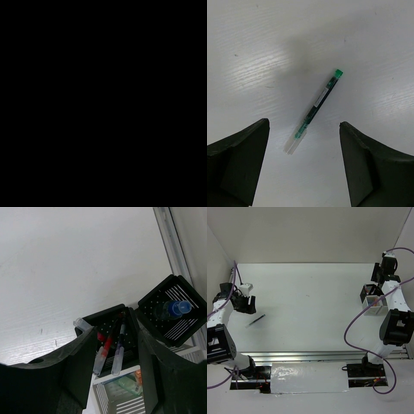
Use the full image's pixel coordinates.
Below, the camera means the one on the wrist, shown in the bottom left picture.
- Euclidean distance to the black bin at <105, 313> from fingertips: 3.6 in.
